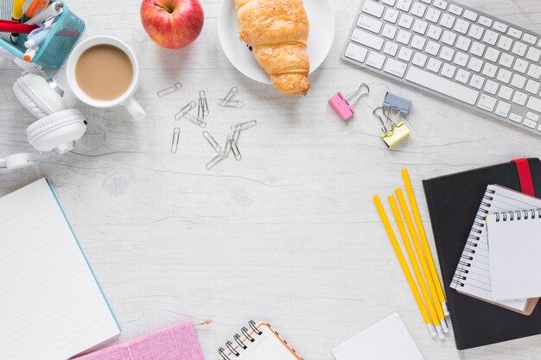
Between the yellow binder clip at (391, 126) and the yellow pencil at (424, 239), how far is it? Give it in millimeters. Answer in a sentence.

A straight line from the yellow pencil at (424, 239) to the yellow binder clip at (391, 126) would be 146 millimeters long.

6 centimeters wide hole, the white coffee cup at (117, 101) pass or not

no

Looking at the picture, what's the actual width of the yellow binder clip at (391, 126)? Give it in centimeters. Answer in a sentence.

Edge to edge, the yellow binder clip at (391, 126) spans 3 centimeters.

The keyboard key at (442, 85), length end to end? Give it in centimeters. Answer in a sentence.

The physical length of the keyboard key at (442, 85) comes to roughly 9 centimeters.

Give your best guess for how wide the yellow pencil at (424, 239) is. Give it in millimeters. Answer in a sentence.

The span of the yellow pencil at (424, 239) from edge to edge is 7 millimeters.

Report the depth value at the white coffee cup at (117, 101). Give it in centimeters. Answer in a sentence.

The estimated depth of the white coffee cup at (117, 101) from the camera is 92 centimeters.

